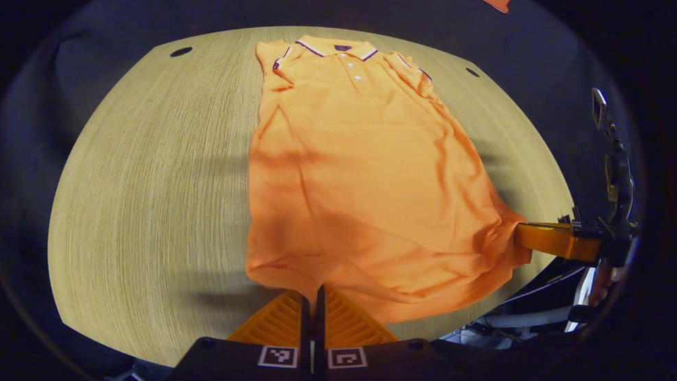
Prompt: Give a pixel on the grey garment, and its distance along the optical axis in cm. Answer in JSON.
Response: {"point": null, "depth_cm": null}

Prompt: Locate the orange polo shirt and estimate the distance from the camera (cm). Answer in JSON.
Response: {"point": [353, 164], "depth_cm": 19.5}

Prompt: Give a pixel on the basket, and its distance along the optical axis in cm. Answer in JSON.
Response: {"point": null, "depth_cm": null}

